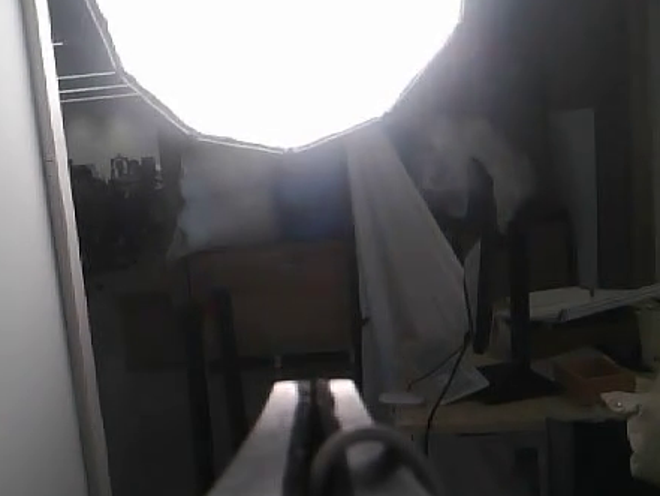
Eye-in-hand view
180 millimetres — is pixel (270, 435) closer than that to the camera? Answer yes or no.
yes
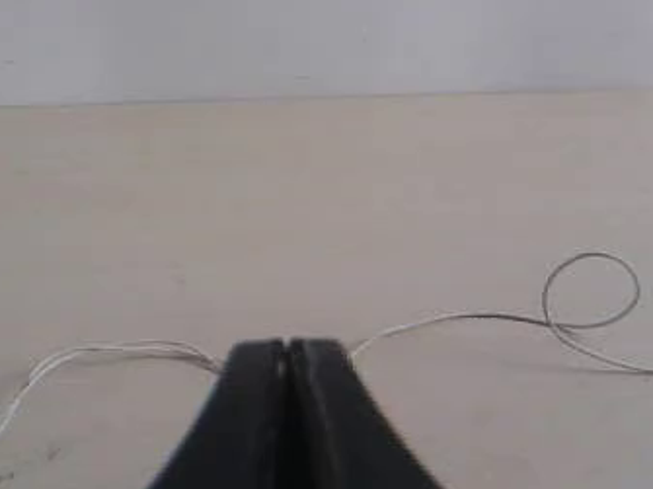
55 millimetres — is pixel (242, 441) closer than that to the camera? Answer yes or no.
no
